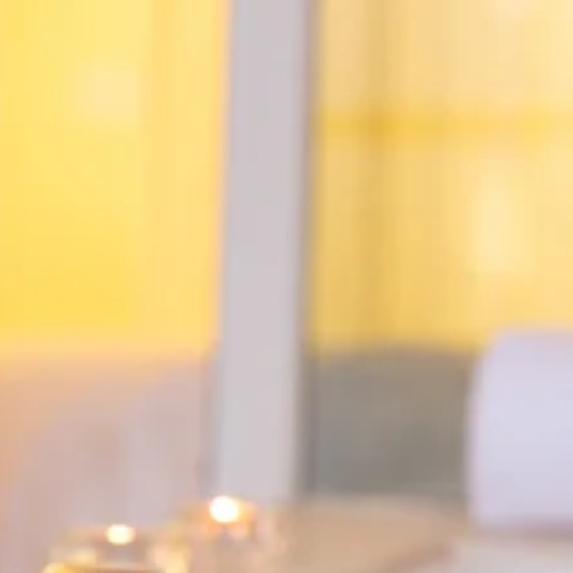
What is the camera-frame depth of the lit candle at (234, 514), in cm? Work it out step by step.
Opposite edges: (205, 516), (258, 516)
Physical size across the line of sight ≈ 3.6 cm
Size in pixels = 258 − 205 = 53 px
Focal length ≈ 3730 px
Depth = focal length × physical size ÷ size in pixels = 3730 × 3.6 ÷ 53 = 253.4 cm
